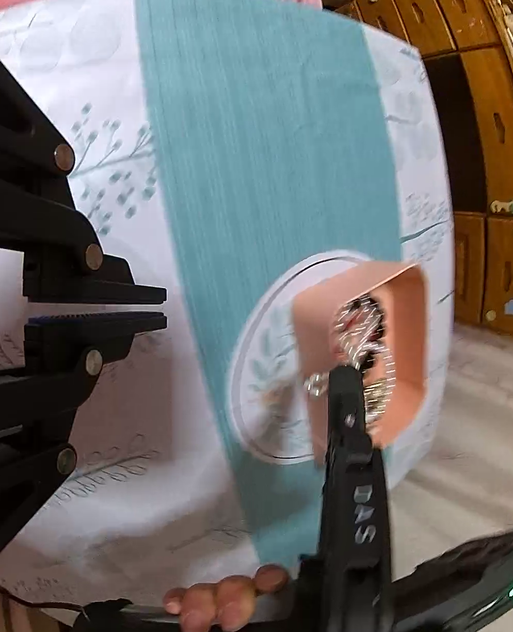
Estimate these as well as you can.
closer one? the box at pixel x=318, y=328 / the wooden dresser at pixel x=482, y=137 The box
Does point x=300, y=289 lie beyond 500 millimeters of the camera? No
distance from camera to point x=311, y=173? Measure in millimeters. Approx. 219 millimeters
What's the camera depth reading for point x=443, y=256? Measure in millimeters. Approx. 354 millimeters
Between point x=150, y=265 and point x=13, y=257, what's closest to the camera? Point x=13, y=257
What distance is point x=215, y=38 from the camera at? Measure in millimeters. Approx. 154 millimeters
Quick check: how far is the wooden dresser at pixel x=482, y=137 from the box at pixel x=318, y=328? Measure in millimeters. Approx. 863 millimeters
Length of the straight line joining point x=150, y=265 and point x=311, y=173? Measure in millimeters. Approx. 136 millimeters
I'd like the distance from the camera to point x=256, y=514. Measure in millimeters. Approx. 282 millimeters
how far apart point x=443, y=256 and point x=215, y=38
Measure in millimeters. Approx. 352 millimeters
